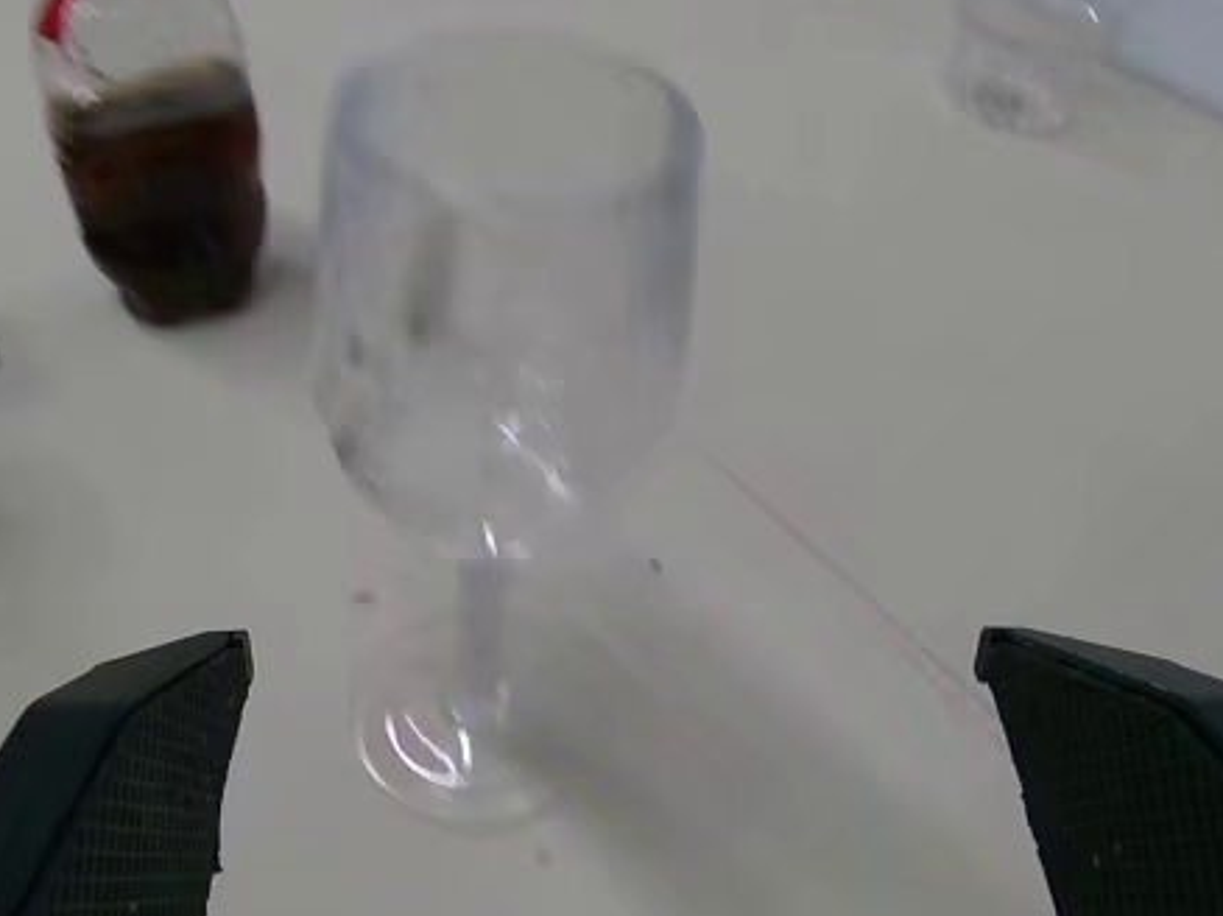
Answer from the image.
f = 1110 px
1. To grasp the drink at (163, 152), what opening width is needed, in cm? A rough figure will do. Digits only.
6
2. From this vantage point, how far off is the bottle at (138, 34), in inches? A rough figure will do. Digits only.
13
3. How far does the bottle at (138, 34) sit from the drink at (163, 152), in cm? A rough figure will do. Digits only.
4
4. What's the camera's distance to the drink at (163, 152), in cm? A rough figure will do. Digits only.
36
